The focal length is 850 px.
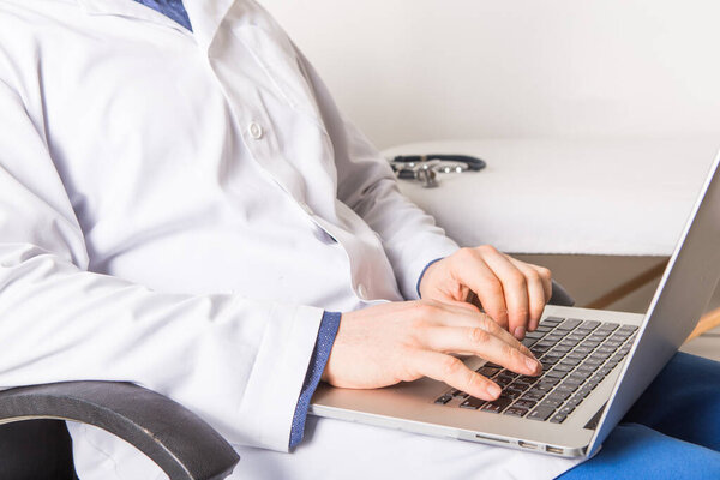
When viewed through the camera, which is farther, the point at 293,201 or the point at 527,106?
the point at 527,106

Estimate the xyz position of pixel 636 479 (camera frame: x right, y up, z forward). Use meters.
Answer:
(0.29, -0.25, 0.88)

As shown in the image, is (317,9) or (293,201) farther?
(317,9)

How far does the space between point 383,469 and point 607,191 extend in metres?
1.12

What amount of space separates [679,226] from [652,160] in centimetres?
52

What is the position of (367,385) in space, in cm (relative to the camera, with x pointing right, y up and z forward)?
(1, -17, 100)

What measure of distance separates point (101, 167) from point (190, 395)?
38 cm

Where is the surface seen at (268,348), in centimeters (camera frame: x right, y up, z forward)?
(-11, -13, 102)

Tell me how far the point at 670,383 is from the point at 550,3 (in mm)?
2093

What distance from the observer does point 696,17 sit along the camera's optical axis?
9.43ft

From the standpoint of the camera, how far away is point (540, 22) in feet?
10.1

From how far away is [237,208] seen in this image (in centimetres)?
126

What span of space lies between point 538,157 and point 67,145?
1.43m

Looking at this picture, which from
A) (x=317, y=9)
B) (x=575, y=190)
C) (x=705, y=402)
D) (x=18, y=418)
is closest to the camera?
(x=18, y=418)

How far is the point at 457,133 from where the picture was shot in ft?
10.9

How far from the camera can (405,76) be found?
10.8ft

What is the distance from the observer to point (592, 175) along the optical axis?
2023mm

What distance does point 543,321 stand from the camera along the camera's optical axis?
50.2 inches

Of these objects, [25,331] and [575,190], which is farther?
[575,190]

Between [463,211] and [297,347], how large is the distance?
0.96 meters

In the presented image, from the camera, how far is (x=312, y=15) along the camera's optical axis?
9.94ft

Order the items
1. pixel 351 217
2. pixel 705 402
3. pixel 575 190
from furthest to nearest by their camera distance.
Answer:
pixel 575 190 → pixel 351 217 → pixel 705 402

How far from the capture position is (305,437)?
39.2 inches
